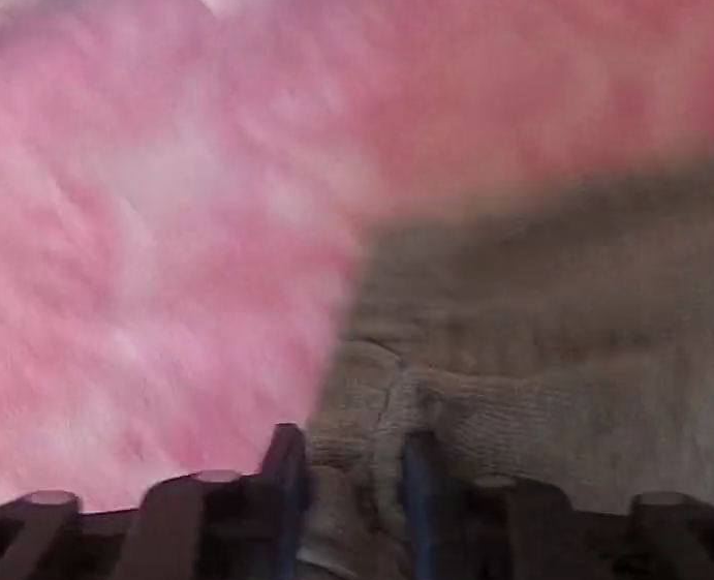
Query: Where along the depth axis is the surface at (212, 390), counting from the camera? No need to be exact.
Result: 19 cm.
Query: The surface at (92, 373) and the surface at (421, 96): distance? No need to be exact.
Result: 12 cm.
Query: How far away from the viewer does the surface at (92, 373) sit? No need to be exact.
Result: 21 cm.
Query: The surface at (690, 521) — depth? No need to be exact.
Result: 9 cm.
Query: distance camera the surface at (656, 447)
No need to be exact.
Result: 14 cm.
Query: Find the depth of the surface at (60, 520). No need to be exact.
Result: 9 cm.
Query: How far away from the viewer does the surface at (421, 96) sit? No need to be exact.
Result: 22 cm.
